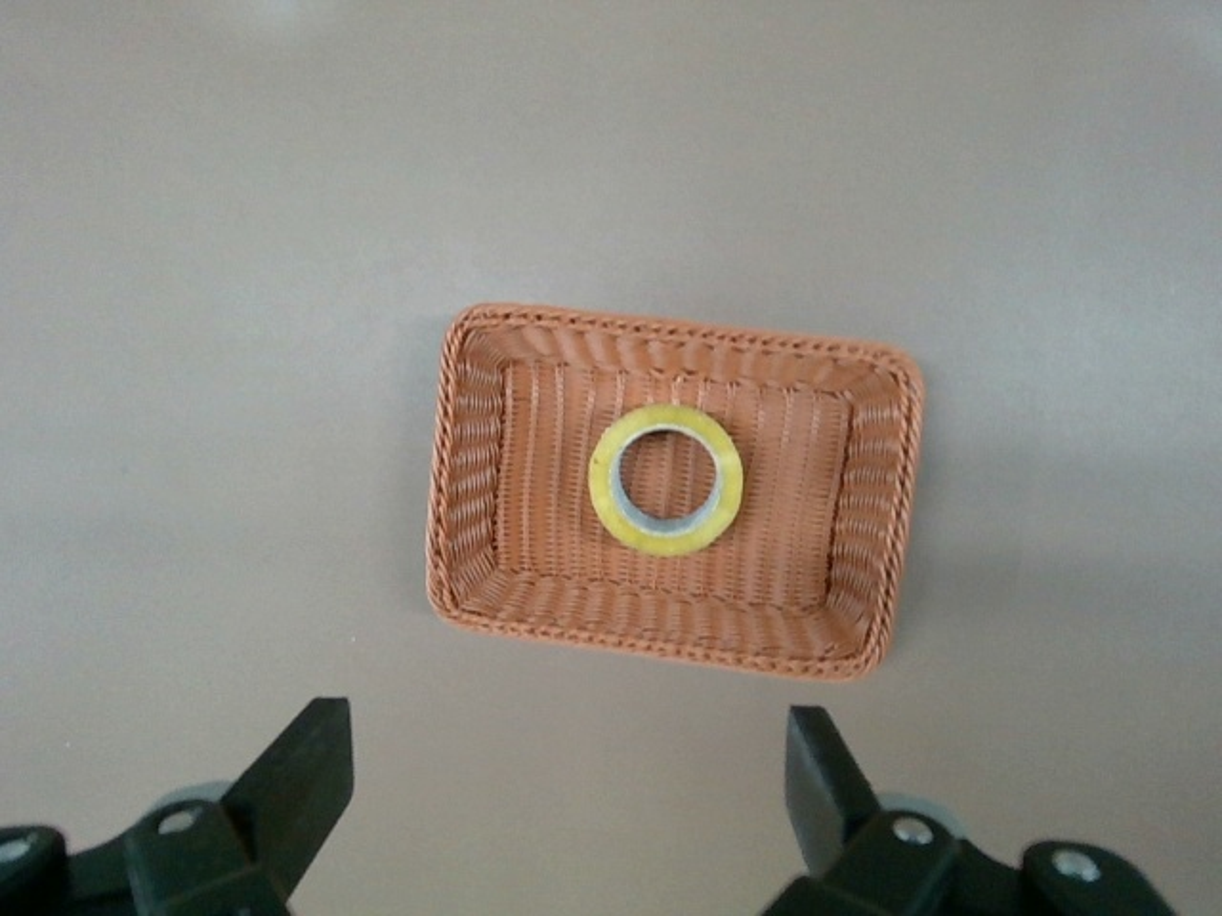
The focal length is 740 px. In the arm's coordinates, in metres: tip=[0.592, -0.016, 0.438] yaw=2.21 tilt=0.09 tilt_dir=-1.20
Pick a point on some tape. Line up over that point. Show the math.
Tape: at (655, 535)
Spot straight below the gripper: (654, 509)
Gap right in the image ≈ 0.003 m
Gap up in the image ≈ -0.013 m
Image right, in the arm's axes = (cos(yaw), sin(yaw)) = (cos(2.21), sin(2.21)) = (-0.597, 0.803)
Image up, in the arm's axes = (-sin(yaw), cos(yaw)) = (-0.803, -0.597)
Move = gap right * image right + gap up * image up = 0.003 * (-0.597, 0.803) + (-0.013) * (-0.803, -0.597) = (0.009, 0.010) m
Target = tip + move = (0.592, -0.016) + (0.009, 0.010) = (0.601, -0.006) m
Length of the move = sqrt(0.009^2 + 0.010^2) = 0.013 m
Lined up to begin with (within 0.02 m)? 0.013 < 0.02, so yes
